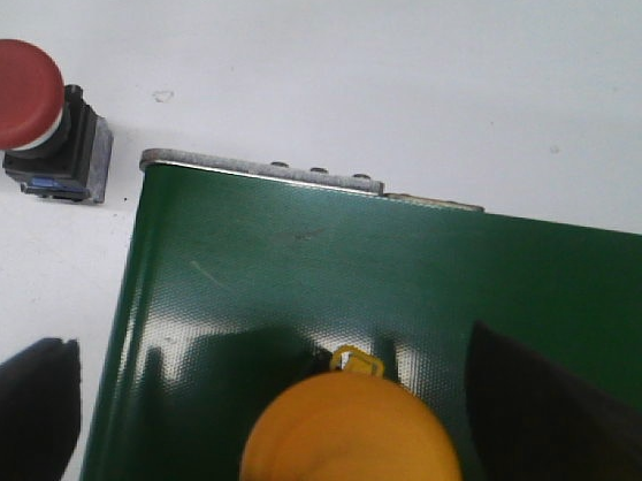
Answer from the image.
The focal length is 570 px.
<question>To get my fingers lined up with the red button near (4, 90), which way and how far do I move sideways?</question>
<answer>Left 0.085 m.</answer>
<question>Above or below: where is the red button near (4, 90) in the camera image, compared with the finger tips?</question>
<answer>Above.</answer>
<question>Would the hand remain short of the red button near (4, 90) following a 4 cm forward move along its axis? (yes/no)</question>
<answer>Yes.</answer>
